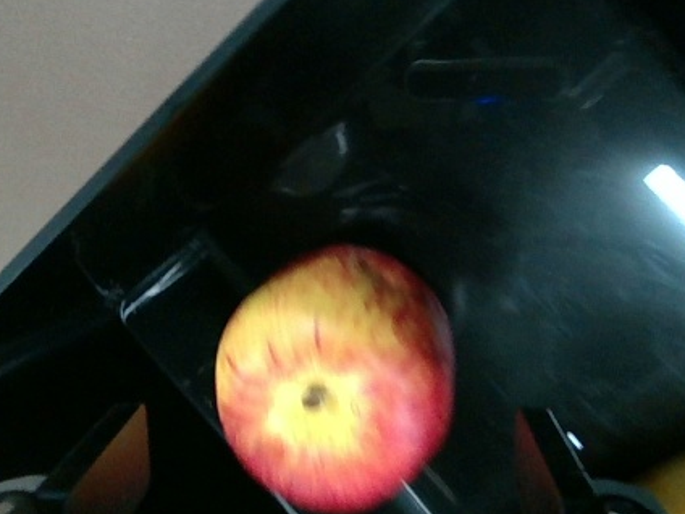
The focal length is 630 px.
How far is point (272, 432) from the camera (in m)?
0.166
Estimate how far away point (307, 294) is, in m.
0.164
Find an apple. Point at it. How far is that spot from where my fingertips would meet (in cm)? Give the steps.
Where the fingertips would meet: at (330, 442), depth: about 16.4 cm
Apple: at (335, 367), depth: about 15.8 cm
Forward = object depth - fingertip depth = 15.8 - 16.4 = -0.6 cm
Right of the fingertips: about 0.1 cm
Down from the fingertips: about -2.1 cm
Straight-line distance = sqrt(forward^2 + right^2 + down^2) = sqrt((-0.6)^2 + 0.1^2 + (-2.1)^2) = 2.2 cm
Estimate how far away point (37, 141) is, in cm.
24.6
